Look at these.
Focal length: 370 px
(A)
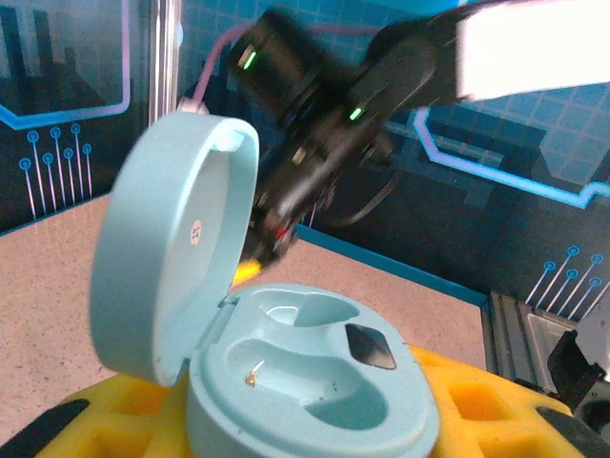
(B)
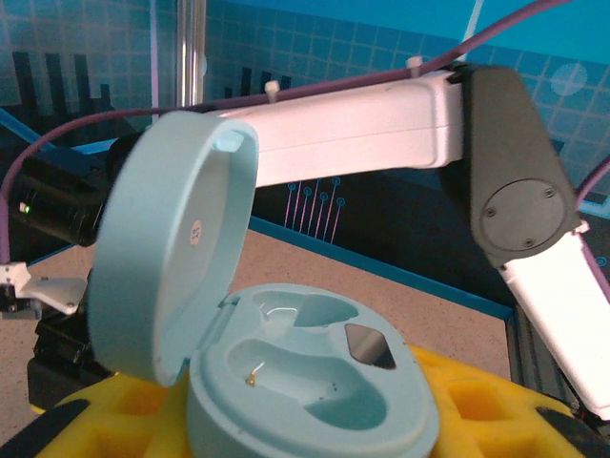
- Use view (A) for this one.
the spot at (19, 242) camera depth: 20.8 inches
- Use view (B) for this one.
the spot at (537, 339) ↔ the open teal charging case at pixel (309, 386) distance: 26.1 inches
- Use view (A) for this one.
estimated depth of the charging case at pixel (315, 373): 2.4 inches
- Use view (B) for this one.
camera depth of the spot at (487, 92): 8.0 inches
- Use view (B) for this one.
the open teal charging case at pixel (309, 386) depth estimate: 2.4 inches
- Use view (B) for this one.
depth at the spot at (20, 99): 19.8 inches
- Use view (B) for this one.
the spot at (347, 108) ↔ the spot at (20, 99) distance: 19.9 inches
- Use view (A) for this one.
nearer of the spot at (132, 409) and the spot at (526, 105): the spot at (132, 409)
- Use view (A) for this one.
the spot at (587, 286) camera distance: 24.4 inches
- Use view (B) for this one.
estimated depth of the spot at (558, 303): 10.8 inches
